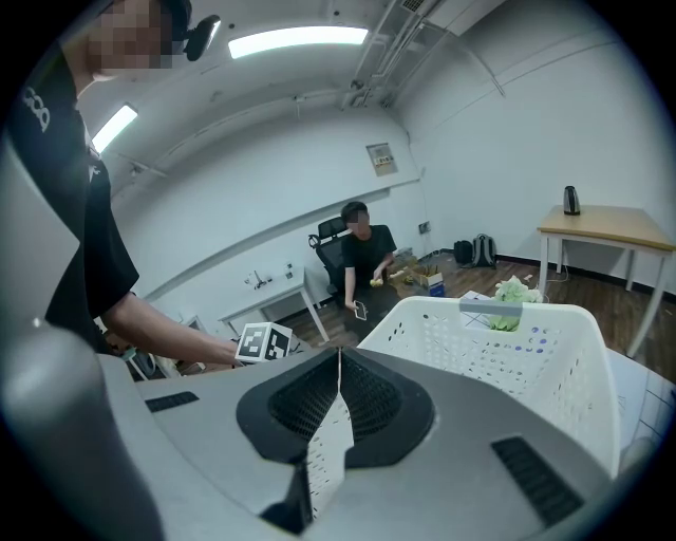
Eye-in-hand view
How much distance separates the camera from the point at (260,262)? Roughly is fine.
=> 229cm
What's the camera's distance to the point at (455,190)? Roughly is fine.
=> 199cm
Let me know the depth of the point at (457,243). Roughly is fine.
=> 213cm
